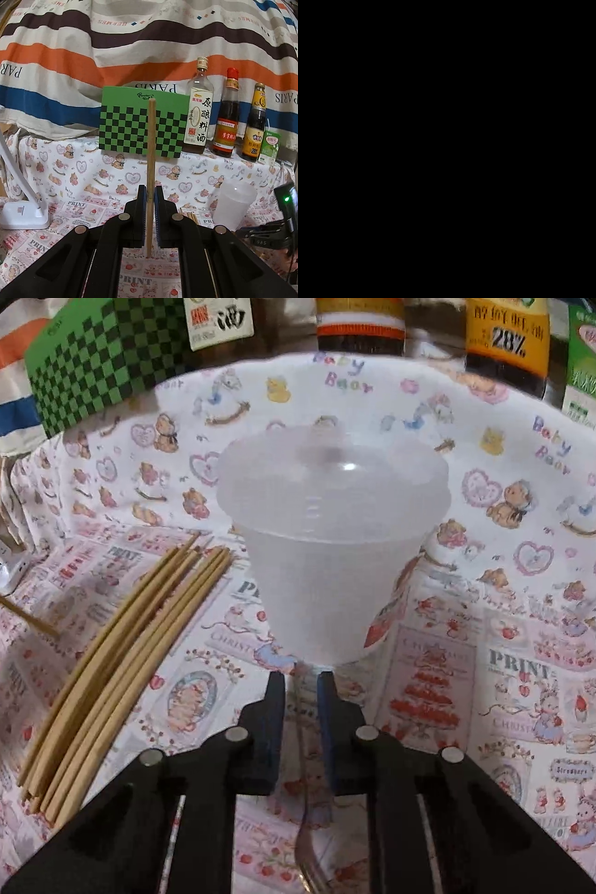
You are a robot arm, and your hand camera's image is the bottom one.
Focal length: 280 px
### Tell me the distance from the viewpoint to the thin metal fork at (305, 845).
85 mm

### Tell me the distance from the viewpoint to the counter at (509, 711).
117 mm

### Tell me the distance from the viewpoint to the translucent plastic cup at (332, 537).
80 mm

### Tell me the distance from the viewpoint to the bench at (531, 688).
123 mm

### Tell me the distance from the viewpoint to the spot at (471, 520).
159 mm

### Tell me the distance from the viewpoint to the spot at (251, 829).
91 mm

